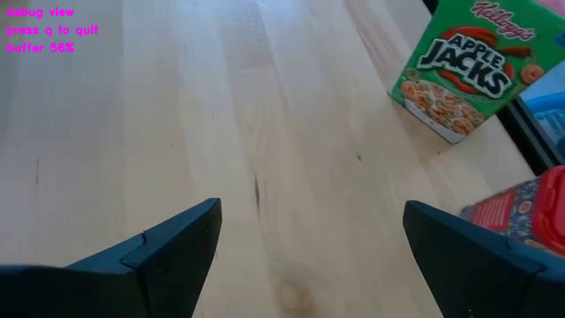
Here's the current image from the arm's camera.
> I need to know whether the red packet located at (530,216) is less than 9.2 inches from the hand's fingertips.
Yes
